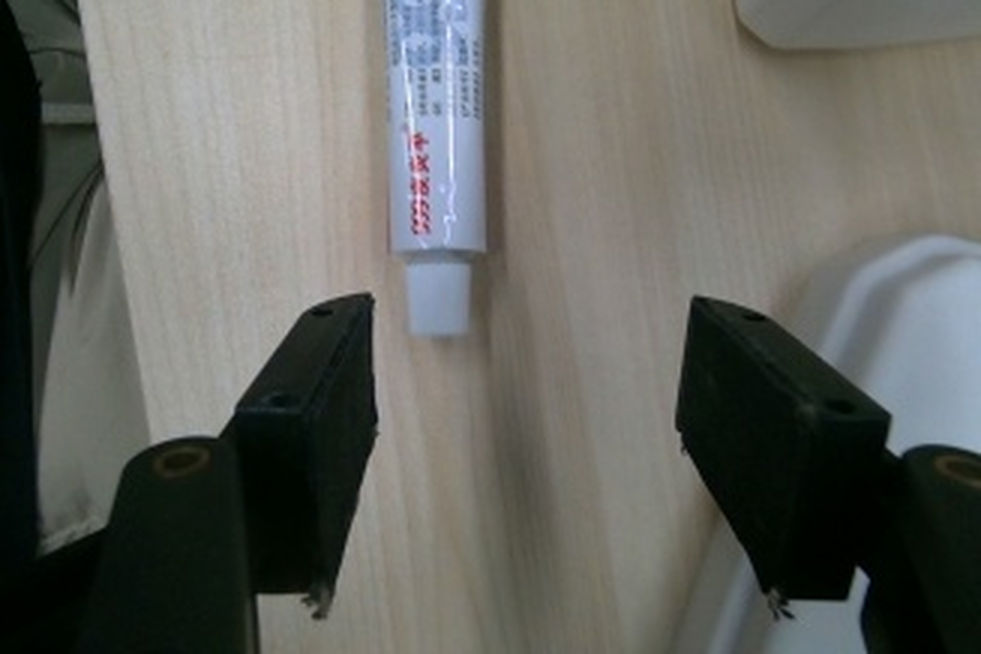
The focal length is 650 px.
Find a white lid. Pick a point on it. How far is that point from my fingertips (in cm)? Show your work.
Where the fingertips would meet: pixel (515, 331), depth ≈ 11.2 cm
White lid: pixel (436, 277), depth ≈ 14.2 cm
Ahead = object depth − fingertip depth = 14.2 − 11.2 = 3.0 cm
Right of the fingertips ≈ -1.5 cm
Down from the fingertips ≈ -1.0 cm
Straight-line distance = √(ahead² + right² + down²) = √(3.0² + (-1.5)² + (-1.0)²) = 3.5 cm
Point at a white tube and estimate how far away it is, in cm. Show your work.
Location: (430, 94)
Edges: (391, 135), (481, 135)
Size in the image = 481 − 391 = 90 px
True size ≈ 2.0 cm
Distance from the camera = focal length × true size ÷ size in the image = 650 × 2.0 ÷ 90 = 14.4 cm
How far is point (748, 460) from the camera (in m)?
0.080
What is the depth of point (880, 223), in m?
0.160
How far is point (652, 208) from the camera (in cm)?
16.0
